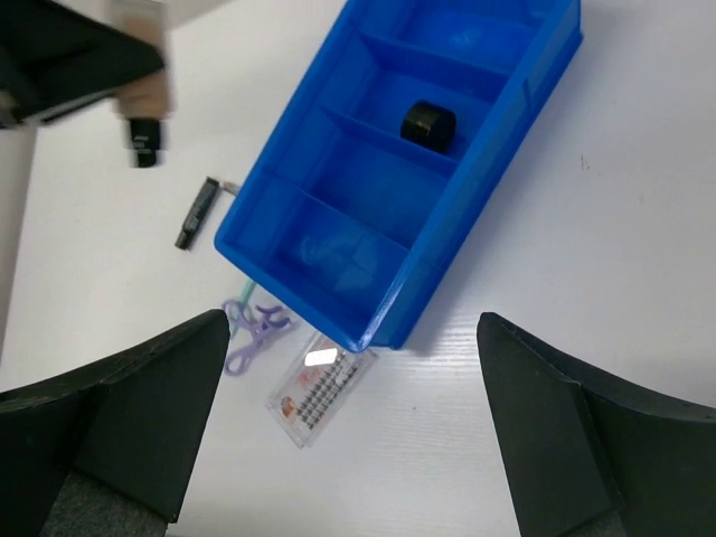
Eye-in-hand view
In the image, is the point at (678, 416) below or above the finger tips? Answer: Below
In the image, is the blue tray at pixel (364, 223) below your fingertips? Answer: No
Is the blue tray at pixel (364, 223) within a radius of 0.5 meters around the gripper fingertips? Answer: Yes
